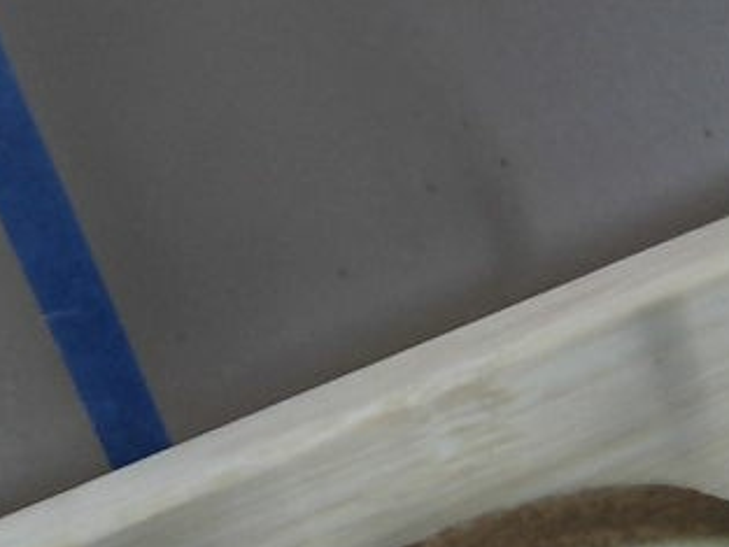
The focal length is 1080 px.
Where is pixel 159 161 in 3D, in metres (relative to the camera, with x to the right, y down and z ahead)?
(-0.029, -0.016, 0.154)

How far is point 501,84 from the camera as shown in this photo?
16.6 centimetres

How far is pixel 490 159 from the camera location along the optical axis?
16.8 centimetres

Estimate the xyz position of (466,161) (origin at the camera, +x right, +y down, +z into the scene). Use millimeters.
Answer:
(15, -17, 167)

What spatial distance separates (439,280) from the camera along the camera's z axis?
0.170 m

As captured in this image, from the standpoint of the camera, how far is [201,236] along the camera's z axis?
0.158m

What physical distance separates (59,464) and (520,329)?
72 millimetres

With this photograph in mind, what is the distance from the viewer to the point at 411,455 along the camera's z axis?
0.522 feet

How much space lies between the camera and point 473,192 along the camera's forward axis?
0.169 meters

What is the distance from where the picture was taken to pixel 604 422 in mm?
167

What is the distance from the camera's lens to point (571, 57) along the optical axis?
16.8 centimetres

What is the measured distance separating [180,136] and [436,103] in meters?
0.038

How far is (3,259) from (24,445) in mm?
28

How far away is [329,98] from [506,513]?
6.6 cm

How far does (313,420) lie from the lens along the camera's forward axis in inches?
6.20

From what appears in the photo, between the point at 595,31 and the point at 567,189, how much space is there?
0.023m

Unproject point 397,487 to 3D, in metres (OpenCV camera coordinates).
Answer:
(0.005, 0.032, 0.160)

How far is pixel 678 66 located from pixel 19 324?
10.6 centimetres
